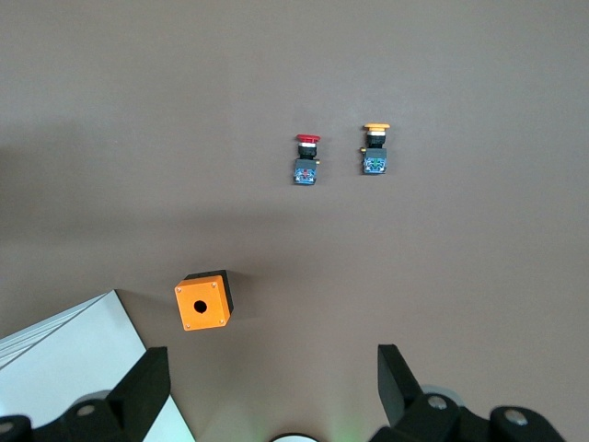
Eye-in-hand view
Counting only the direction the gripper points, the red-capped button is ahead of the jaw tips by 41.1 cm.
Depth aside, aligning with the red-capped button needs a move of 2.6 cm right and 14.5 cm up.
